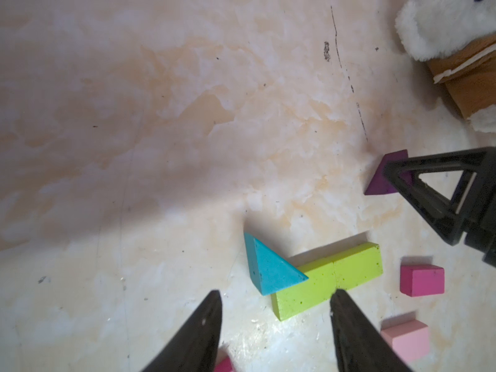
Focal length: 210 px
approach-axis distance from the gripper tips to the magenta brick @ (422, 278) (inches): 4.2
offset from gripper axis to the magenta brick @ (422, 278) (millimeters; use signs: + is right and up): [169, -112]
